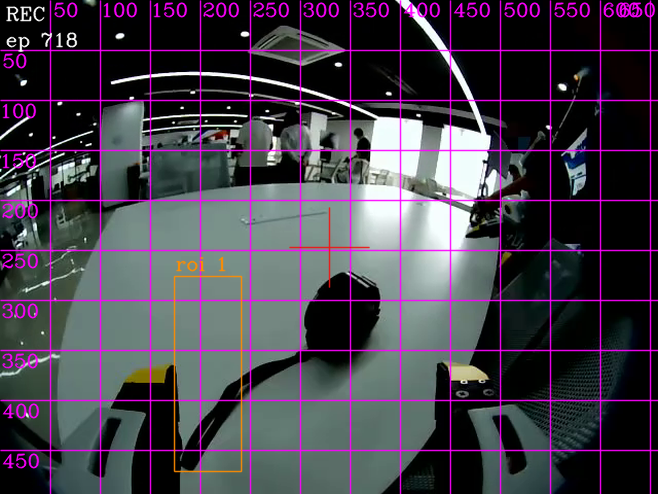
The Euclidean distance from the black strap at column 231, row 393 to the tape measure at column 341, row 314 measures 0.137 metres.
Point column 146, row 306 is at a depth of 0.241 metres.
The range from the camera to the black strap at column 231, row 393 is 0.167 metres.
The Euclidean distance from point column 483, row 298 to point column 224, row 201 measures 0.838 metres.
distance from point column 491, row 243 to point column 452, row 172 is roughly 5.790 metres
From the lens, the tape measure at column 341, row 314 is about 0.214 metres away.
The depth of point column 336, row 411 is 0.169 metres.
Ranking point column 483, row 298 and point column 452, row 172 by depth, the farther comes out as point column 452, row 172.
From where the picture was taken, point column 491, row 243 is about 0.677 metres away.
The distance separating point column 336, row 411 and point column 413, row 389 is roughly 0.088 metres.
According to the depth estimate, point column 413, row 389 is 0.190 metres from the camera.
